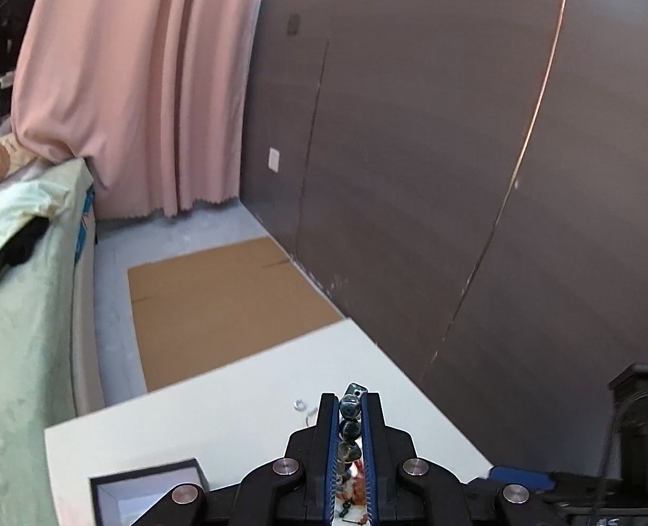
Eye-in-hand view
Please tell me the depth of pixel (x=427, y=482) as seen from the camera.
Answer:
0.062m
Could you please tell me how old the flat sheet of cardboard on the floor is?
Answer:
I'm sorry, but I can't tell its age from the photo.
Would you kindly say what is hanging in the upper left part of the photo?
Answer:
It is a pink curtain.
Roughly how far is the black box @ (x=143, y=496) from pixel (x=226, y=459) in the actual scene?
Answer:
0.096m
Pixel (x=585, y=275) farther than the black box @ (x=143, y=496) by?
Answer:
0.234m
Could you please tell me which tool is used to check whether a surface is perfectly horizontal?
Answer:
A spirit level
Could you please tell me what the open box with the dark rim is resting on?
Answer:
The open box is resting on the white table.
